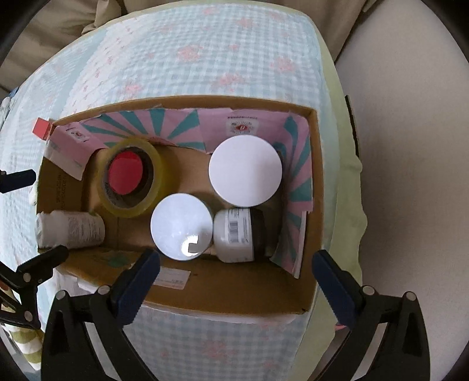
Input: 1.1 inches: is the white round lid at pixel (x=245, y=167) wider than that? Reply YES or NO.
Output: YES
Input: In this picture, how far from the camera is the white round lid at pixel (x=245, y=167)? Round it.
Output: 6 inches
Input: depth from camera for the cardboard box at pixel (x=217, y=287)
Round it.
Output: 5 inches
